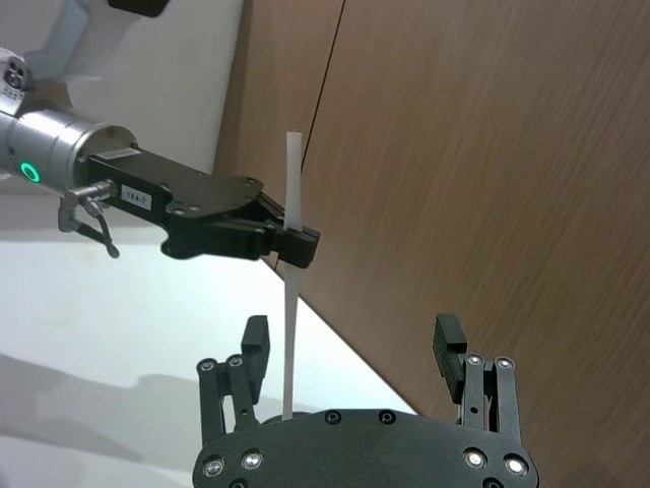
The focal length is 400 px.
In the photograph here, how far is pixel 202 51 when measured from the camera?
81.7cm

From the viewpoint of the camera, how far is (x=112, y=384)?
0.432 meters

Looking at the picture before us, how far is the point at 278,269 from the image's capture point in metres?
0.761

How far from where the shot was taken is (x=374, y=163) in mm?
569

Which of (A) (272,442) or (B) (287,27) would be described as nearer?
(A) (272,442)

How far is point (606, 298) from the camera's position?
0.353 m

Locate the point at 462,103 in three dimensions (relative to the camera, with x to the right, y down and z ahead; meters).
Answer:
(0.156, -0.162, 0.458)

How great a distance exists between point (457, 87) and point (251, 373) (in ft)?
1.402

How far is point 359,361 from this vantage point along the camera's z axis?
1.938ft

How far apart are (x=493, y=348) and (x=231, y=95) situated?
0.770m

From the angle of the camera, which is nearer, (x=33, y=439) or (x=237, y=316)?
(x=33, y=439)

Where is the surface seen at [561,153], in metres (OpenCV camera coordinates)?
(0.224, -0.087, 0.378)

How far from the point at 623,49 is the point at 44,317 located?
0.678 meters

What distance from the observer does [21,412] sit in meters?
0.377

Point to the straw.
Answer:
(290, 336)

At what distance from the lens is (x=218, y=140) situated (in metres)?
0.964

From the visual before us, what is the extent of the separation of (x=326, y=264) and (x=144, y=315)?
0.283 meters
